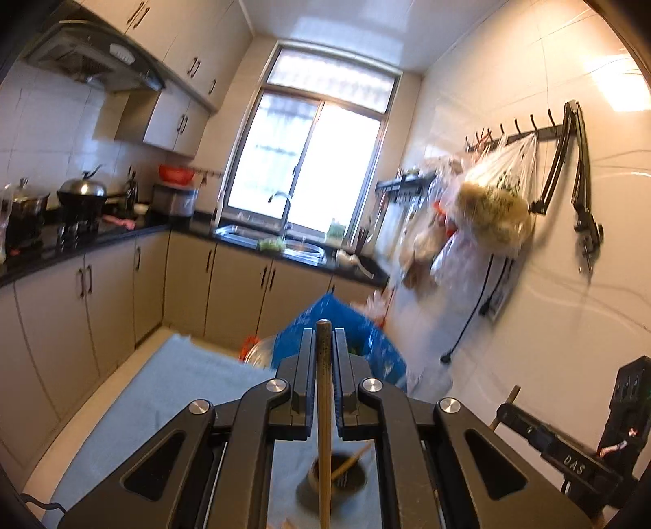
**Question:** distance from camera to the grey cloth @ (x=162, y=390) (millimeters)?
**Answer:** 377 millimeters.

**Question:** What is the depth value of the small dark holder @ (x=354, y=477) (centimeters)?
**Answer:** 26.6 centimeters.

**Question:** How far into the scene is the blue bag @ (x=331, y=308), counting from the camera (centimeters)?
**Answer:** 85.1 centimeters.

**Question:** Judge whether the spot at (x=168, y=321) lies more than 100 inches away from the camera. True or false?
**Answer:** False.

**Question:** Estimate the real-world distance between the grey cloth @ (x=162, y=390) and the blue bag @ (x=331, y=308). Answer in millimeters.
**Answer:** 595 millimeters.

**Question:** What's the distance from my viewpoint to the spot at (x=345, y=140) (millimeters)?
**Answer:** 1885 millimeters.

